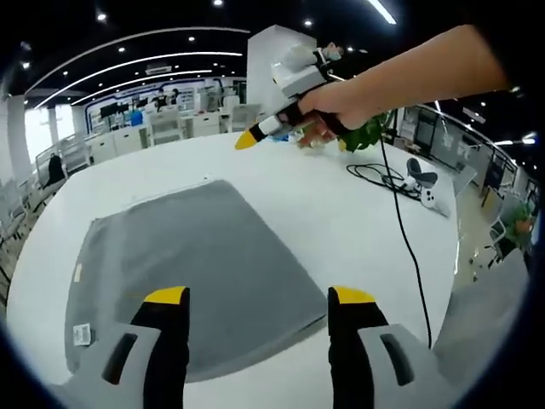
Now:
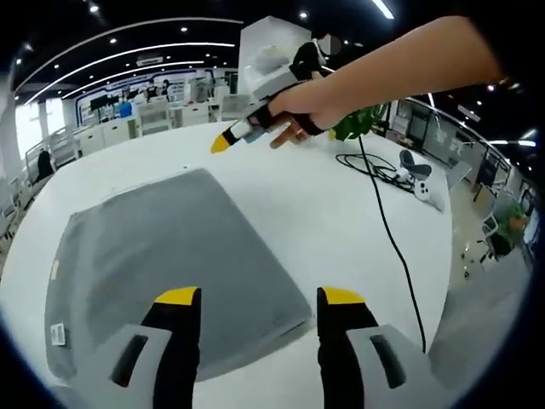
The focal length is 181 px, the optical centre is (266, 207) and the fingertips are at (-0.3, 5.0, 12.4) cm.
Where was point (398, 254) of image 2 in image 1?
[412, 257]
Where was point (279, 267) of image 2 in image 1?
[301, 271]
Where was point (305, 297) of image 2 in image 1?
[325, 297]
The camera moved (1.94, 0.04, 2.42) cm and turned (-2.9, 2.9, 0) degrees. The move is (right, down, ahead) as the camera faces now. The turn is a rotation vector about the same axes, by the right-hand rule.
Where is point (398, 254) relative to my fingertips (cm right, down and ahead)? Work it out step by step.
Match in image 1: (412, 257)
Lens distortion: too large to triangulate
Depth ~ 23.7 cm
Right of the camera ~ 22.1 cm
Down from the camera ~ 7.8 cm
From the fingertips = (right, down, depth) - fingertips = (22.1, 7.8, 23.7) - (-0.3, 5.0, 12.4) = (22.4, 2.8, 11.3) cm
Between the fingers? no
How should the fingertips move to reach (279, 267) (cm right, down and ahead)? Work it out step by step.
Match in image 1: (301, 271)
Lens distortion: too large to triangulate
Depth ~ 21.0 cm
Right of the camera ~ 1.6 cm
Down from the camera ~ 7.3 cm
From the fingertips = (right, down, depth) - fingertips = (1.6, 7.3, 21.0) - (-0.3, 5.0, 12.4) = (1.9, 2.3, 8.6) cm
Between the fingers? no
